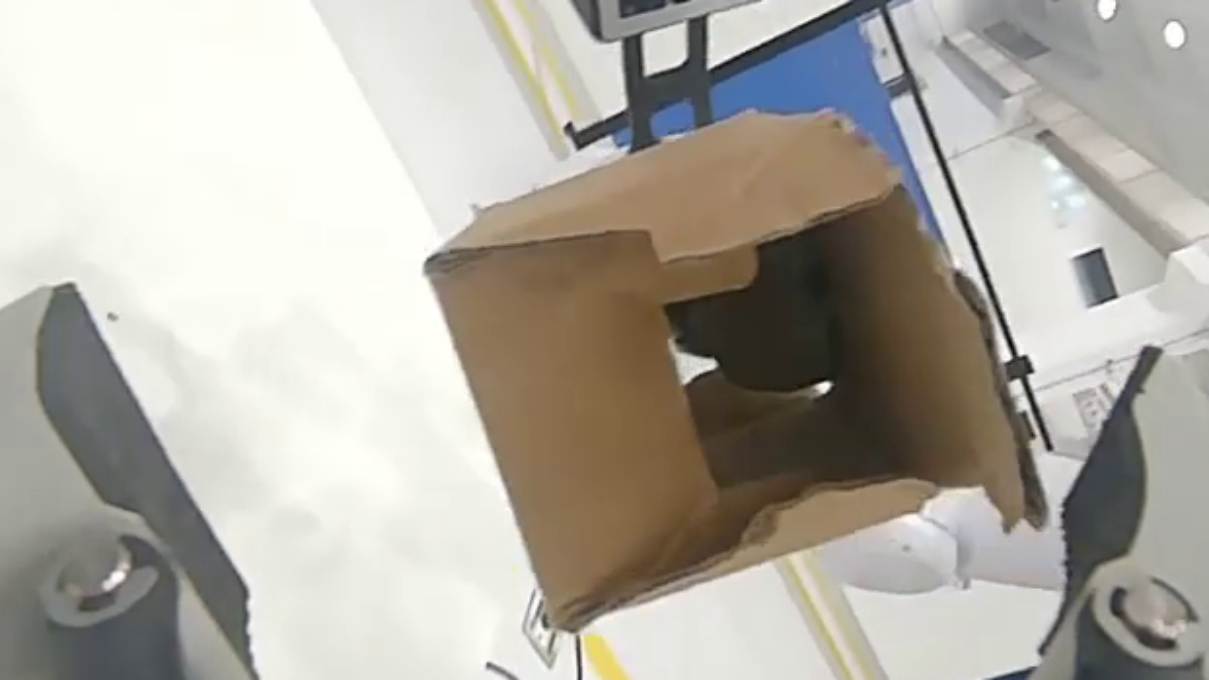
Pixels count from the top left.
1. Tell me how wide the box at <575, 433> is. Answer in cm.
About 9.1 centimeters, judging by the image.
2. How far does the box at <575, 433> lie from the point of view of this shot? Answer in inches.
It's about 7.1 inches away.
